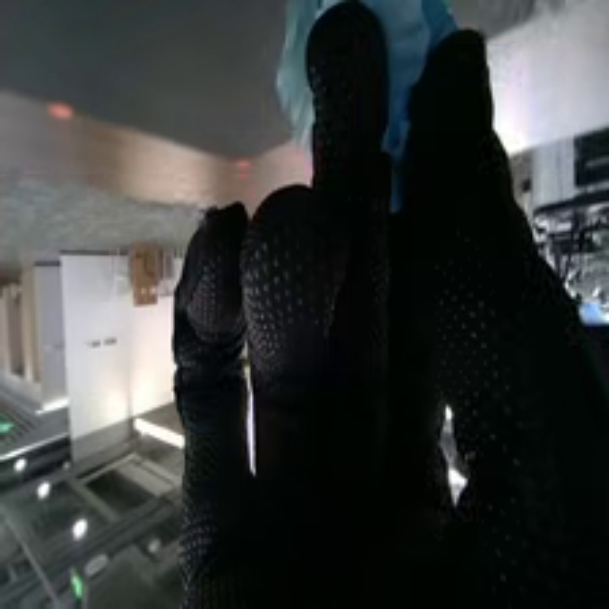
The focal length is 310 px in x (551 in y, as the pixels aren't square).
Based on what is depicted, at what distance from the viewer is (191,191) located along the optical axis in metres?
0.397

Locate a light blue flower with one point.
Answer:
(411,39)
